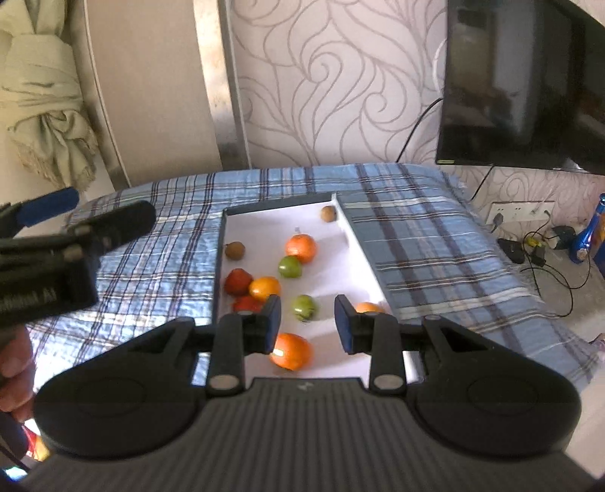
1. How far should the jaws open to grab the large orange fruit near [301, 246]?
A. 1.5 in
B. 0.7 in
A.
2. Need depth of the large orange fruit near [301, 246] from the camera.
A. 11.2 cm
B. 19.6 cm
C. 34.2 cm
C.
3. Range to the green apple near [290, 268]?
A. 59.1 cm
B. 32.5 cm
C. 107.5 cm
B.
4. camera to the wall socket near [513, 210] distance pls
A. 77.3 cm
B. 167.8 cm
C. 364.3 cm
A.
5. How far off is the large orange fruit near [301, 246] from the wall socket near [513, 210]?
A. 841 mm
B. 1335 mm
A.
